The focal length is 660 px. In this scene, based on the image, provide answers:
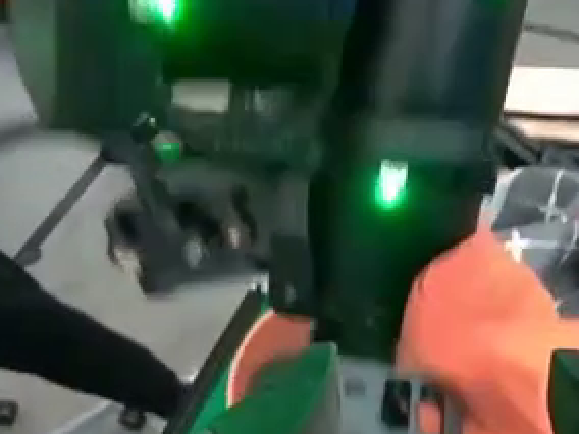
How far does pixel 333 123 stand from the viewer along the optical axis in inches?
7.40

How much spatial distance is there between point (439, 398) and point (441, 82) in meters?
0.083

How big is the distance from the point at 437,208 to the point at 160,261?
8.4 centimetres

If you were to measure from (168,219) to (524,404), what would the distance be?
4.46 inches

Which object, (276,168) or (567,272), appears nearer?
(276,168)

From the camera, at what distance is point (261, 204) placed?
0.661 ft

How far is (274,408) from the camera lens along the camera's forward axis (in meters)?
0.080

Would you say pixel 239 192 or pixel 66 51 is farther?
pixel 239 192

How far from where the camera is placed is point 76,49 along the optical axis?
143 millimetres

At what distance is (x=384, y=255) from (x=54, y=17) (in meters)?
0.103

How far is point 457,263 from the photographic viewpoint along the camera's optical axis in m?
0.183

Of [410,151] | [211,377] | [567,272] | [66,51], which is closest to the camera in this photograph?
[66,51]

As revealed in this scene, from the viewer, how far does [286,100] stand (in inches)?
7.44

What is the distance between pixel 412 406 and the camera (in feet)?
0.497

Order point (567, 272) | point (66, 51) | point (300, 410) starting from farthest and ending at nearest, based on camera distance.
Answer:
point (567, 272), point (66, 51), point (300, 410)

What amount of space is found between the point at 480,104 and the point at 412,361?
7.3 centimetres

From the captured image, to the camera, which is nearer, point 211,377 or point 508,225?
point 508,225

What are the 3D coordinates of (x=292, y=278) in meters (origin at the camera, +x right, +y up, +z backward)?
(0.002, -0.019, -0.205)

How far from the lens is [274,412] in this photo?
0.079 m

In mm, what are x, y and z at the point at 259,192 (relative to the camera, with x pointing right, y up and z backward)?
(-8, 7, -201)

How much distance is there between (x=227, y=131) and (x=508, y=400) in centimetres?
10.7

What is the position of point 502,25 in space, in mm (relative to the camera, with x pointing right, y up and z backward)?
(57, 51, -175)

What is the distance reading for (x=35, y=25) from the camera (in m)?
0.147
